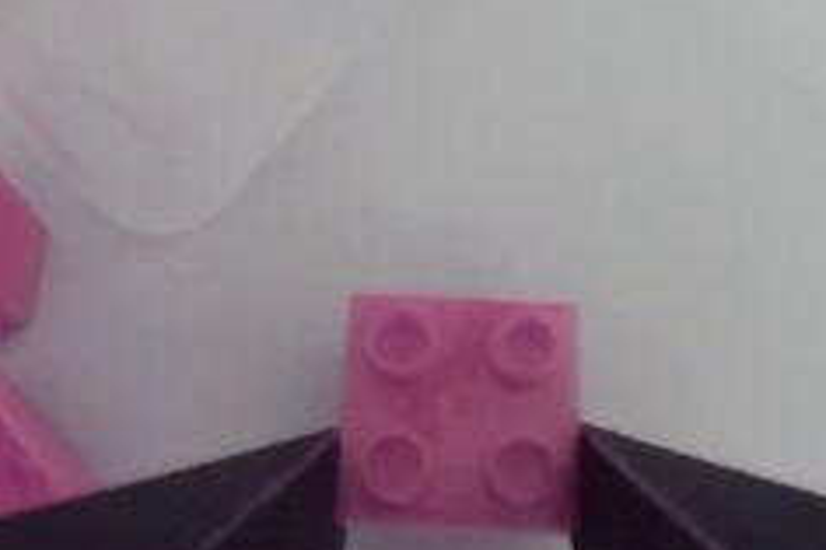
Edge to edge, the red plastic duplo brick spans 3.0cm.
